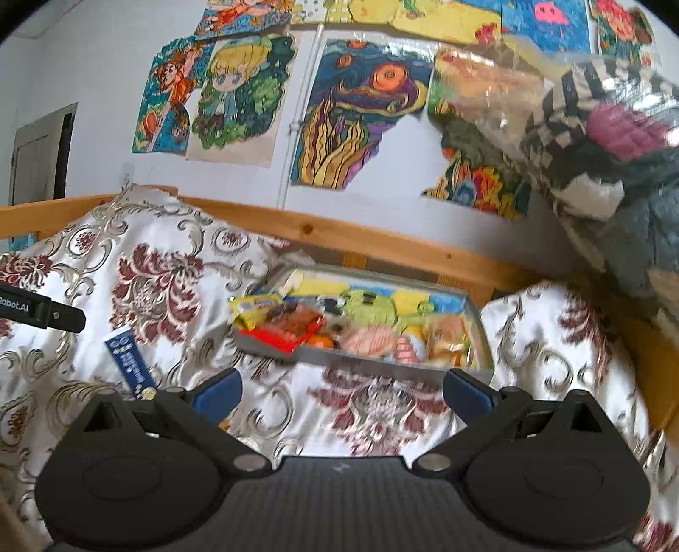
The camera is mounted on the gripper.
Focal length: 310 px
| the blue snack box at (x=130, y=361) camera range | 31.7 centimetres |
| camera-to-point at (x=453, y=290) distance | 57.2 centimetres |
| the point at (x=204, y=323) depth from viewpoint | 39.5 centimetres |
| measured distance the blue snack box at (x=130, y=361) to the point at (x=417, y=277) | 50.6 centimetres |
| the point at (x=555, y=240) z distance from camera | 57.3 centimetres |
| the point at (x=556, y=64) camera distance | 35.8 centimetres |
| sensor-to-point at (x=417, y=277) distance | 59.6 centimetres |
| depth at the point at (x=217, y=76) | 62.3 centimetres |
